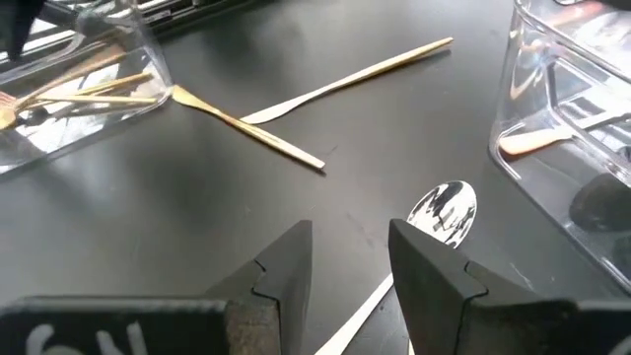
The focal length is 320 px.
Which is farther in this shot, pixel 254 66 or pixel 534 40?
pixel 254 66

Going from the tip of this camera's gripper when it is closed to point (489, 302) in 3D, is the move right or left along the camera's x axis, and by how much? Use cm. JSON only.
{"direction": "right", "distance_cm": 2.0}

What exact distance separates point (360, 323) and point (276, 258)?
0.13 m

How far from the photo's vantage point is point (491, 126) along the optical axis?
0.26 metres

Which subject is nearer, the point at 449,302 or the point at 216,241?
the point at 449,302

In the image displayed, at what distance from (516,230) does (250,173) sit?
200 mm

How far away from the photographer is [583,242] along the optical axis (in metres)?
0.19

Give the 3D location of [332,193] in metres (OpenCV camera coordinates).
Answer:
(0.010, 0.011, 0.246)

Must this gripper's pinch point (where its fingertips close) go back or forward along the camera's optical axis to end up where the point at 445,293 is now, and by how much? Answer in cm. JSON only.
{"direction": "back", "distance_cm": 4.2}

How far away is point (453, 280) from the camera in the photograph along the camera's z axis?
0.07 m

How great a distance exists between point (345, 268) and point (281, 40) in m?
0.30

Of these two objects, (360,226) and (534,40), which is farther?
(360,226)

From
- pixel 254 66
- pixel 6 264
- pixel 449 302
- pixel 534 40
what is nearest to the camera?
pixel 449 302

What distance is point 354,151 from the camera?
10.52 inches

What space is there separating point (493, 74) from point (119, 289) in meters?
0.36

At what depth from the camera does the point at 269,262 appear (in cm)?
7.3

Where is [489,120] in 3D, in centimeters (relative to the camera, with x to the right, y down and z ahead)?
(13.9, -4.8, 26.1)

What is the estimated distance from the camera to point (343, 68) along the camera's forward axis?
336mm

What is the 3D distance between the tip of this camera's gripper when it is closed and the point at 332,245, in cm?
11.5

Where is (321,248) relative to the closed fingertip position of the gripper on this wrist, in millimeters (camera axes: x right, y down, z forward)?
(-9, 29, 112)

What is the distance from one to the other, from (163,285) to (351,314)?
13.4 cm

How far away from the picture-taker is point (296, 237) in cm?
8.9

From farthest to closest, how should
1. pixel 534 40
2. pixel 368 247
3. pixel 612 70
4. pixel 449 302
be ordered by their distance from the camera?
1. pixel 368 247
2. pixel 534 40
3. pixel 612 70
4. pixel 449 302

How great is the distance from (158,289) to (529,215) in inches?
10.14

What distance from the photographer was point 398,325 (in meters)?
0.18

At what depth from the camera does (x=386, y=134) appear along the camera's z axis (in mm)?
272

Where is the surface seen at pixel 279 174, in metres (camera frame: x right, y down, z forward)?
(-0.033, -0.004, 0.267)
